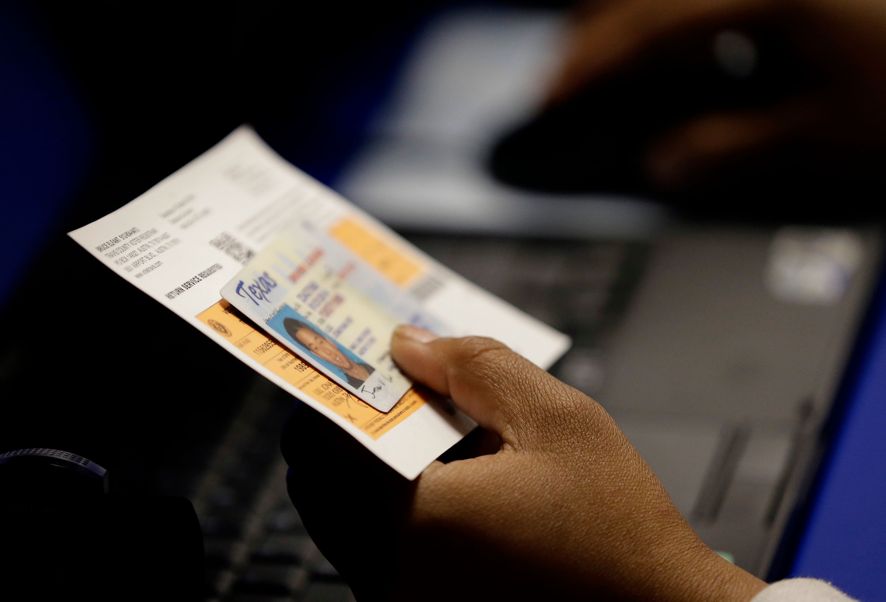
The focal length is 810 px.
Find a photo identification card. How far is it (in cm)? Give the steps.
Position in the image: (330, 309)
Endpoints: (260, 253), (410, 380)
Apparent size = sqrt((410 - 260)^2 + (380 - 253)^2) = 197 px
Real size: about 5.3 cm
Distance from the camera = focal length * real size / apparent size = 810 * 5.3 / 197 = 21.8 cm
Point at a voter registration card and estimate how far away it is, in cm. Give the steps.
Position in the image: (307, 286)
Endpoints: (130, 201), (548, 364)
Apparent size = sqrt((548 - 130)^2 + (364 - 201)^2) = 449 px
Real size: about 12.1 cm
Distance from the camera = focal length * real size / apparent size = 810 * 12.1 / 449 = 21.8 cm
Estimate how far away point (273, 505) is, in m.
0.236
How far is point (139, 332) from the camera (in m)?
0.233
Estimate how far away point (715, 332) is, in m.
0.293
